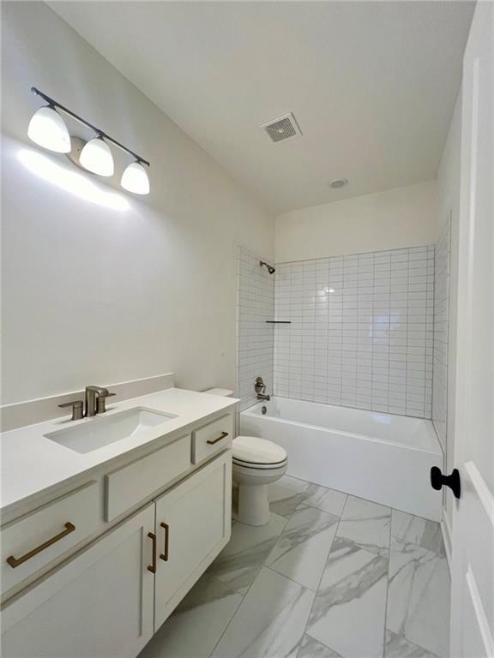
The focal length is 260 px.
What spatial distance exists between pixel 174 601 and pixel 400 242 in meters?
2.88

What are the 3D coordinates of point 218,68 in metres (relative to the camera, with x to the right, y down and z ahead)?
(-0.14, -1.31, 1.33)

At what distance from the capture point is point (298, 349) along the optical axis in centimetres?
294

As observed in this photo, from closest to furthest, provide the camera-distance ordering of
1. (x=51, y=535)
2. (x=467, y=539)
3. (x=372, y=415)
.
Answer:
(x=467, y=539) → (x=51, y=535) → (x=372, y=415)

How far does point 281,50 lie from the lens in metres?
1.24

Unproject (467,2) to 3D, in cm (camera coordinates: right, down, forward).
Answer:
(87, -129, 104)

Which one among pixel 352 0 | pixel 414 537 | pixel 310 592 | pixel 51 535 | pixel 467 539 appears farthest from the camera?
pixel 414 537

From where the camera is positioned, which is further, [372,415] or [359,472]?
[372,415]

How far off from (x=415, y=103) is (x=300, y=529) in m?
2.64

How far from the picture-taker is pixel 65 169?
1.13m

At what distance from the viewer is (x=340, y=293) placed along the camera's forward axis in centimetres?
271

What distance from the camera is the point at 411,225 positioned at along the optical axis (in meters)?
2.39

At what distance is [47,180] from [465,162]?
144cm

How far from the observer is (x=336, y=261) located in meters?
2.73

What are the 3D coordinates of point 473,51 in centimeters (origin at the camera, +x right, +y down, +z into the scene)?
(53, -65, 61)

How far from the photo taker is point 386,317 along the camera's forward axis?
8.20ft

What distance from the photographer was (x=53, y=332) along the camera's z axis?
110 cm

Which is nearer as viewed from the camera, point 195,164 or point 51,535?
point 51,535

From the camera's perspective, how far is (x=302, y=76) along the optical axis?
53.4 inches

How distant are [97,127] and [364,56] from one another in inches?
51.8

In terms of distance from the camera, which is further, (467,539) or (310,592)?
(310,592)

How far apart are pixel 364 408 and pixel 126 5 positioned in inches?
121

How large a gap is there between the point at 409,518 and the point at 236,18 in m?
2.91
